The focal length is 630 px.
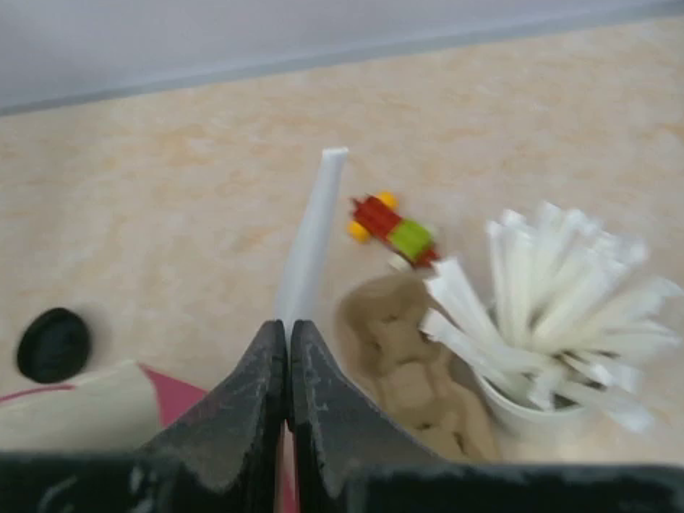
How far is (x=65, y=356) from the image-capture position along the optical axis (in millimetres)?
724

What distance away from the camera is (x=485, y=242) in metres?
0.678

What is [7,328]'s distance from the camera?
2.596 feet

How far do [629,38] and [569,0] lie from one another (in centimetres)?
8.4

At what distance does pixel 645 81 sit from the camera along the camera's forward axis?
27.90 inches

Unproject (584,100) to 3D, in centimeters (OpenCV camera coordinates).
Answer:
(27.3, -17.7, 71.8)

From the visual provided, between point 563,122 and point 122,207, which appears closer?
point 563,122

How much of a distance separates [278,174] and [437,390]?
0.354 meters

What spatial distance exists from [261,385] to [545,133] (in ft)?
2.223

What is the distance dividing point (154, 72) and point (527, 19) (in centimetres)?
52.5

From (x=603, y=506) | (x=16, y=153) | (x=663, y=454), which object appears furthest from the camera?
(x=16, y=153)

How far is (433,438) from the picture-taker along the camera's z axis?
22.77 inches

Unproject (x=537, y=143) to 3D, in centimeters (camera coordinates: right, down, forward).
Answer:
(21.7, -12.7, 70.9)

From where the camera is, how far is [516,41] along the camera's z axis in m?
0.774

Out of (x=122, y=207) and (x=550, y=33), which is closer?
(x=550, y=33)

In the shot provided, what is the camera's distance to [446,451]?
57.1cm

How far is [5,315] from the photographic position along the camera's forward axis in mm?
801

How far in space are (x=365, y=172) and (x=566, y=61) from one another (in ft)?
0.885

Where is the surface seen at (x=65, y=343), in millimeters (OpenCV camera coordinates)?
(-332, 104, 733)

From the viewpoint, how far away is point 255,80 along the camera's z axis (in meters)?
0.858

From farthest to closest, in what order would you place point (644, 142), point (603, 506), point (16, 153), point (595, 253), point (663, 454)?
point (16, 153)
point (644, 142)
point (663, 454)
point (595, 253)
point (603, 506)

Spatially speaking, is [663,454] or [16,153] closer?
[663,454]

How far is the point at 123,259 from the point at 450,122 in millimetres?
443
